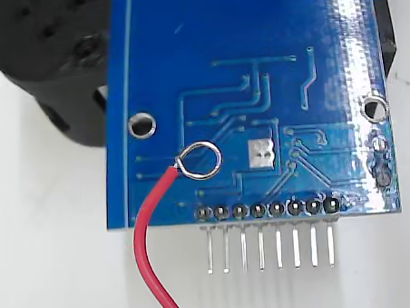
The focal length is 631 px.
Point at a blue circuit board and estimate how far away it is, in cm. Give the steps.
Pixel: (234, 54)
Endpoints: (106, 135), (392, 135)
Size in the image = 392 − 106 = 286 px
Real size ≈ 8.7 cm
Distance = focal length × real size / size in the image = 631 × 8.7 / 286 = 19.2 cm
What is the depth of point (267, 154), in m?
0.185
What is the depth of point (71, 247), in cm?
26.1
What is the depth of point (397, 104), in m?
0.268
